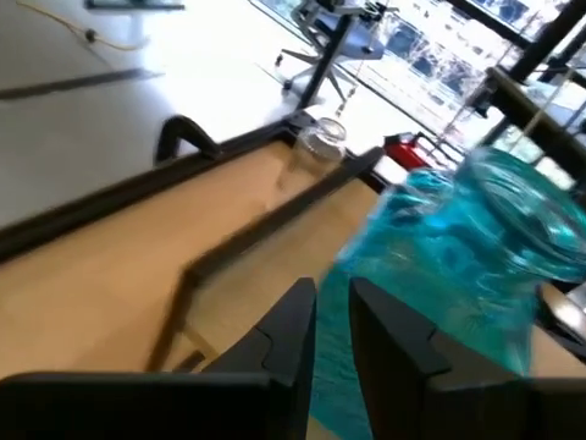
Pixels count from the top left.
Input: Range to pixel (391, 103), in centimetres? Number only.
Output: 308.7
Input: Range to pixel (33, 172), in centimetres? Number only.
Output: 134.3
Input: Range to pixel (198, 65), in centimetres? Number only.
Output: 228.5
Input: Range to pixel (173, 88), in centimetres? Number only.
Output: 202.1
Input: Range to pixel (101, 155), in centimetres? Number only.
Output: 152.3
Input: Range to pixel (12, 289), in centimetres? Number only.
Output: 29.8
